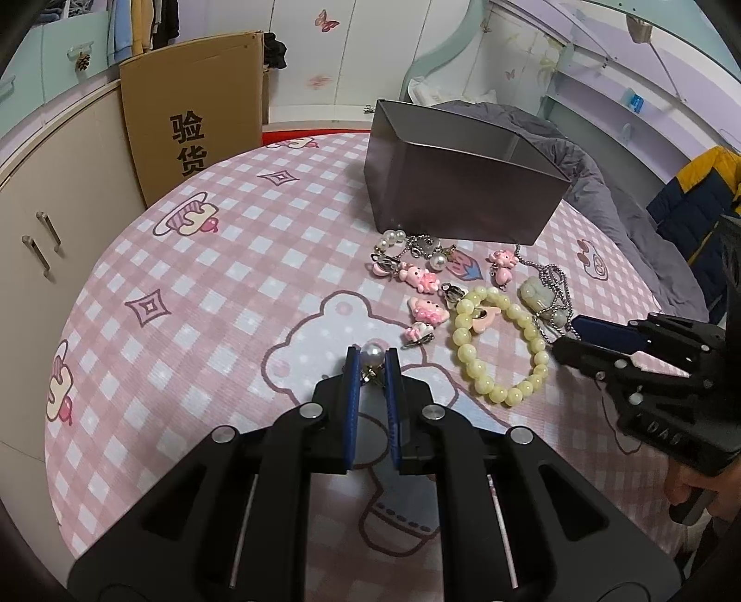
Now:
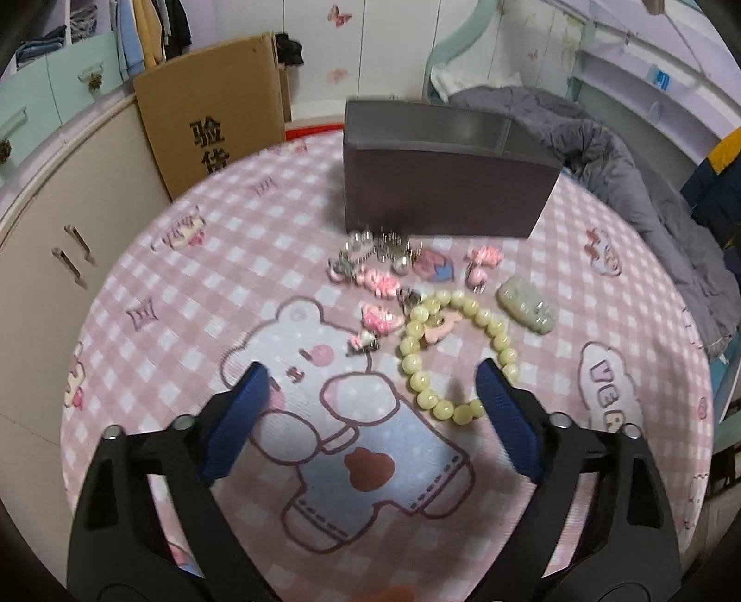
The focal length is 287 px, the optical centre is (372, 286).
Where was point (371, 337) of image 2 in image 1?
[429, 328]
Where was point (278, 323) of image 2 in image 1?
[323, 318]
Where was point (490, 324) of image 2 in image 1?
[520, 317]
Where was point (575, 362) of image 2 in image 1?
hidden
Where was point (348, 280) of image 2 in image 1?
[390, 275]
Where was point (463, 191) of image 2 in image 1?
[491, 198]
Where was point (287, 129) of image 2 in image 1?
[265, 131]
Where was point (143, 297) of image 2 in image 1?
[148, 287]
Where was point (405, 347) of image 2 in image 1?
[458, 337]
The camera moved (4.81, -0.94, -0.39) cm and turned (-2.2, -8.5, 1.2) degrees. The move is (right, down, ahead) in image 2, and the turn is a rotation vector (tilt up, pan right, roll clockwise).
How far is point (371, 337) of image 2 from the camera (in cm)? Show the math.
Same point in image 1: (429, 328)
Lens distortion: small
With the camera's turn undone = (429, 328) rotated by (2.2, 8.5, -1.2) degrees = (475, 317)
Parallax in x = 475 - 371 = 104 px
Pixels from centre = 475 - 372 = 103 px
Depth = (focal length · move right - pixels from centre · move ahead) / parallax = (287 · 4.81 - 103 · (-0.39)) / 104 = (1380.47 - (-40.17)) / 104 = 1420.64 / 104 = 13.7 cm
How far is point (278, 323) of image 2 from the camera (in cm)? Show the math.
Same point in image 1: (323, 318)
Lens distortion: small
With the camera's turn undone = (323, 318) rotated by (2.2, 8.5, -1.2) degrees = (367, 307)
Parallax in x = 367 - 278 = 89 px
Pixels from centre = 367 - 372 = -5 px
Depth = (focal length · move right - pixels from centre · move ahead) / parallax = (287 · 4.81 - (-5) · (-0.39)) / 89 = (1380.47 - 1.95) / 89 = 1378.52 / 89 = 15.5 cm
